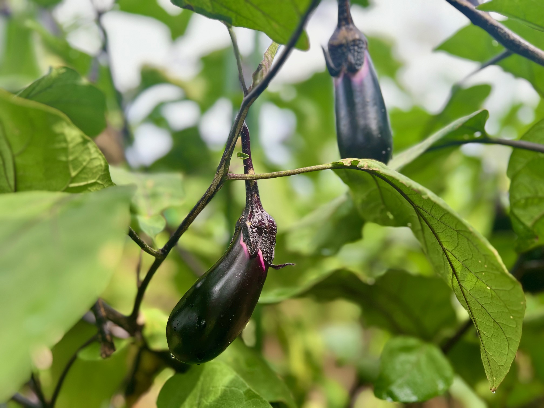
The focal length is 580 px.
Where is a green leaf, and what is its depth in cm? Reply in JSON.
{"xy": [448, 256], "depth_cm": 37.6}
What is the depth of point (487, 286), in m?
0.358
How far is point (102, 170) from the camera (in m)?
0.369
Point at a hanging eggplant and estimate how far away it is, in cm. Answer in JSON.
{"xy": [225, 285], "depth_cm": 35.9}
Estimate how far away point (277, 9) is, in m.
0.339
